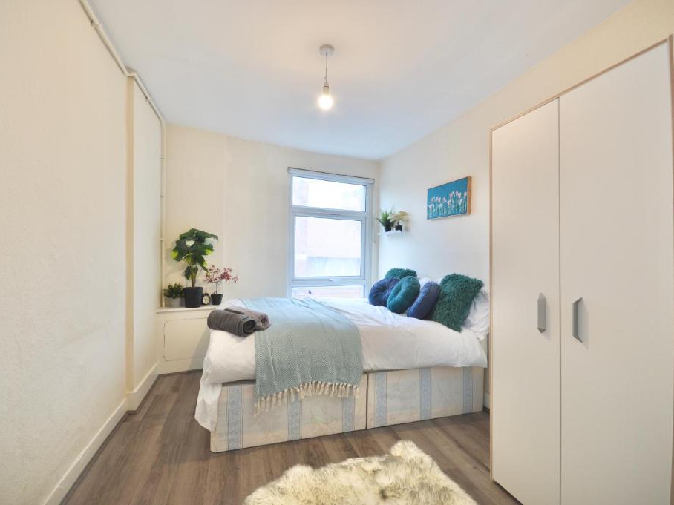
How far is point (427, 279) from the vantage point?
3.21m

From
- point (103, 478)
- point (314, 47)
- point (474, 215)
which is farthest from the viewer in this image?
point (474, 215)

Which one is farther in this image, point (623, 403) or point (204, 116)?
point (204, 116)

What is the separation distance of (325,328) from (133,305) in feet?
5.02

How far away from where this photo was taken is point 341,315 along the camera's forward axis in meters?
2.45

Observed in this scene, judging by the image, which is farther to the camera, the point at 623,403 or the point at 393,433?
the point at 393,433

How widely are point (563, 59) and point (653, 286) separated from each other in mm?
1744

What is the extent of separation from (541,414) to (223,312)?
196cm

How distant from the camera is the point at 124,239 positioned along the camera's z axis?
221cm

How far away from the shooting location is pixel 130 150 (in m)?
2.25

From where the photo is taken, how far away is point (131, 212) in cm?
226

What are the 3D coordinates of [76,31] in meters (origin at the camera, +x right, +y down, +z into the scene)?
(-1.36, -1.16, 1.53)

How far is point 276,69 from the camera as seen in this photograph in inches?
88.1

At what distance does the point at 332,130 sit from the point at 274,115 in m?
0.68

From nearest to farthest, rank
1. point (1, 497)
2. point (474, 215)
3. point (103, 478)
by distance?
point (1, 497)
point (103, 478)
point (474, 215)

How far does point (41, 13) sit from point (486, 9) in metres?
2.16

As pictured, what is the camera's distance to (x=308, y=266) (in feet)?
13.6

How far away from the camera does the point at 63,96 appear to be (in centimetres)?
142

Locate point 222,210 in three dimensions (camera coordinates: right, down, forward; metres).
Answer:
(-1.38, -0.51, 3.55)

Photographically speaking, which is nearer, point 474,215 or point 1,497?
point 1,497

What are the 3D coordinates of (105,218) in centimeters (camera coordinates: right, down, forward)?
(-150, -22, 189)

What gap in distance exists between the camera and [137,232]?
93.7 inches

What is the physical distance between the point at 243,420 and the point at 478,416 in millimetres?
1796
